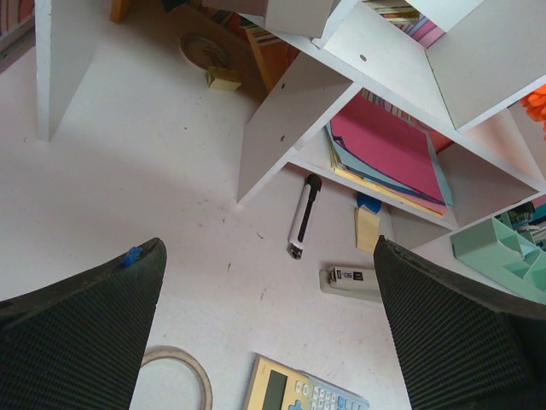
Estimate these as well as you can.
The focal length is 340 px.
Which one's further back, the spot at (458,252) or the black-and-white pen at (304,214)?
the spot at (458,252)

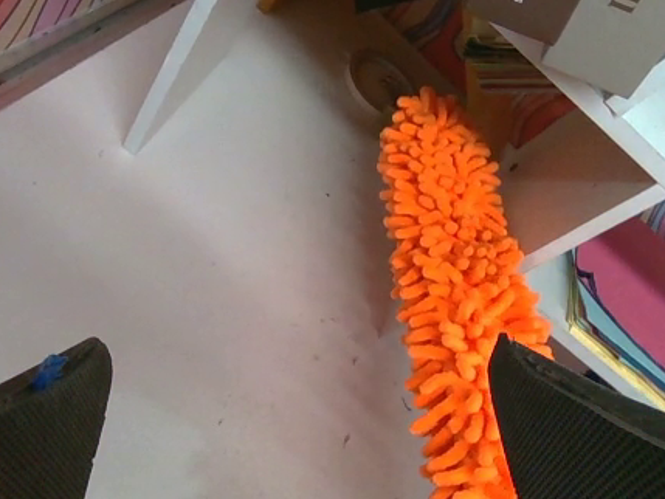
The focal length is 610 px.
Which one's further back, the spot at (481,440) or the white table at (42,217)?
the white table at (42,217)

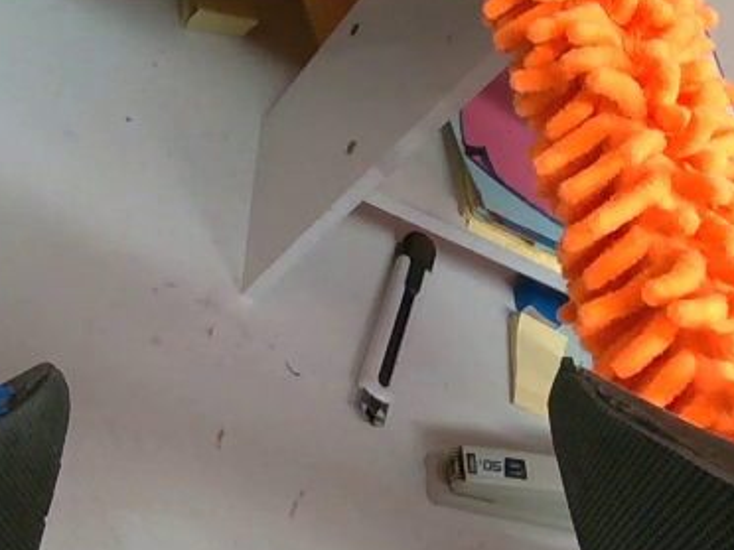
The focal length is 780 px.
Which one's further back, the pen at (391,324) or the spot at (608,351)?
the pen at (391,324)

